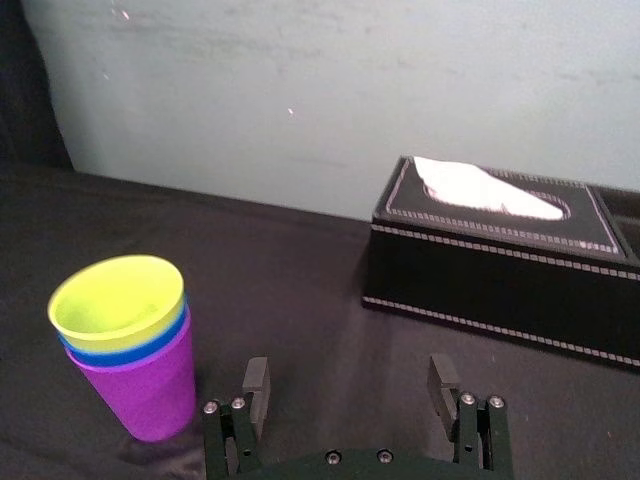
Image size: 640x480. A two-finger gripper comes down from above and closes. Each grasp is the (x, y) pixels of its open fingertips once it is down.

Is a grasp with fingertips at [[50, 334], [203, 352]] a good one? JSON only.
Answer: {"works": true}

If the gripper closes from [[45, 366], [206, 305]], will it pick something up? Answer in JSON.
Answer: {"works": true}

